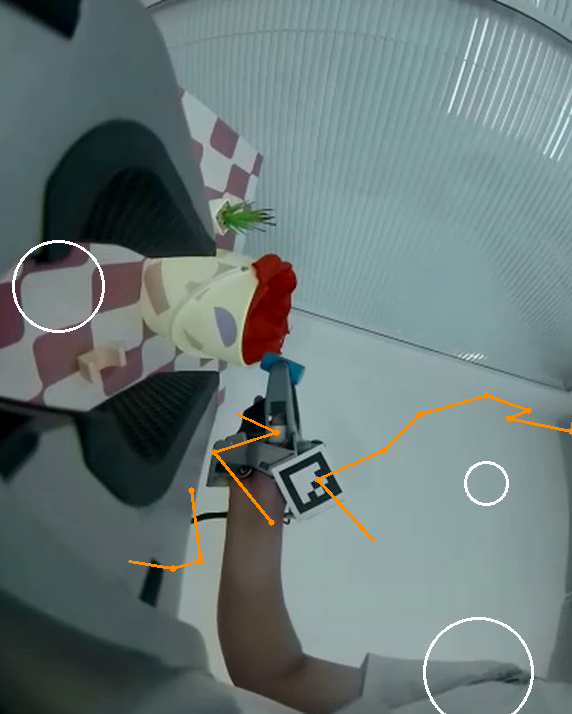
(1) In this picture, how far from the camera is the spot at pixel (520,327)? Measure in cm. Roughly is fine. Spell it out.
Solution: fifty-nine centimetres
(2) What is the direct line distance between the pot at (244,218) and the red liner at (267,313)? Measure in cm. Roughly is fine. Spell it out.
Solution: eighteen centimetres
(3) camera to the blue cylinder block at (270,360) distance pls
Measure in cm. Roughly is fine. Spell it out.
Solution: thirty-four centimetres
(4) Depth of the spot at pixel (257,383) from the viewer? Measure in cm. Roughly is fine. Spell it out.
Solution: one hundred two centimetres
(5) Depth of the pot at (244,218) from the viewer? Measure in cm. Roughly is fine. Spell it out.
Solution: thirty-seven centimetres
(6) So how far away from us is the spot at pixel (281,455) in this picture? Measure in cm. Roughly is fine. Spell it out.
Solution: twenty-six centimetres
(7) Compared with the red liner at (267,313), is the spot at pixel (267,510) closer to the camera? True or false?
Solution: true
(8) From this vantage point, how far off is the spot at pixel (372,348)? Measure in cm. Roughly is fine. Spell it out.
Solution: ninety-six centimetres
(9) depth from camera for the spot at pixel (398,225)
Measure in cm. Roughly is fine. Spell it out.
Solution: fifty-three centimetres
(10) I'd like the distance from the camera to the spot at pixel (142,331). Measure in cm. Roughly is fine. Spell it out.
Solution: thirty-seven centimetres
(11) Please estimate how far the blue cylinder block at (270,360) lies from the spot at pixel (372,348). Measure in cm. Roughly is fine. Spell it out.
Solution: seventy-four centimetres
